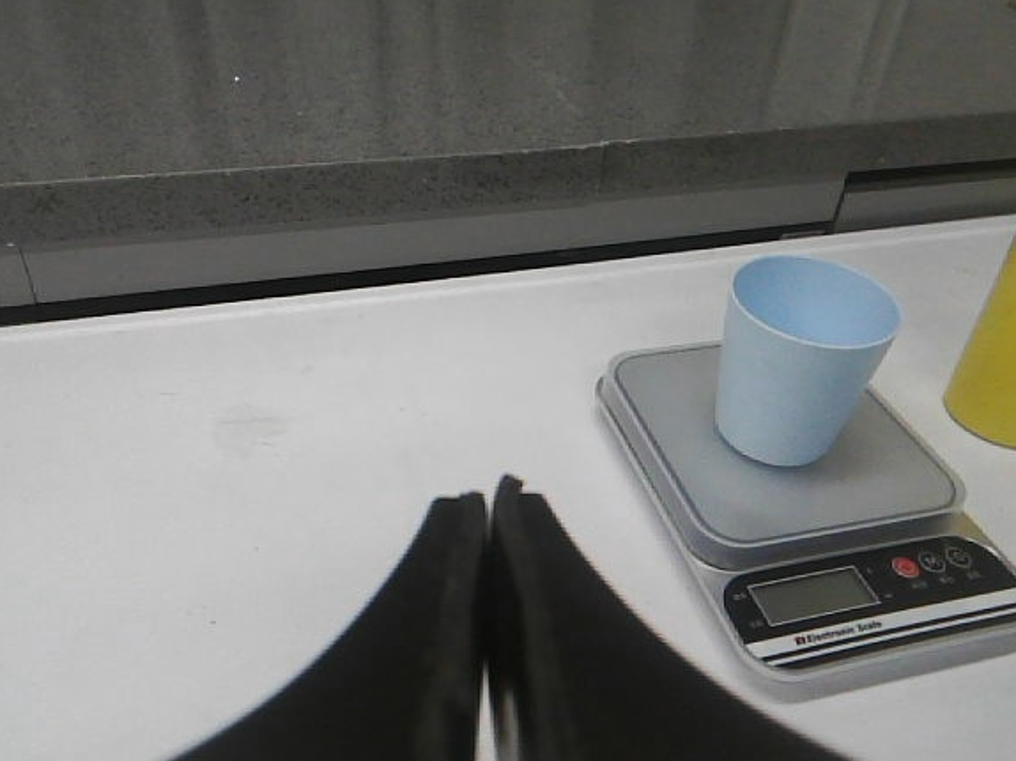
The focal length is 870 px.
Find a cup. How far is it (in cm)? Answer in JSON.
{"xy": [809, 321], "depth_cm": 42.8}
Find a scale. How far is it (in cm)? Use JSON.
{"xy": [836, 563], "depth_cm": 39.9}
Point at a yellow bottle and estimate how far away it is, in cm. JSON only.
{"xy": [999, 399], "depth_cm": 49.0}
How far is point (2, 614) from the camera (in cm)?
37.8
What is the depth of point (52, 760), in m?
0.330
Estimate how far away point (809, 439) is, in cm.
40.7
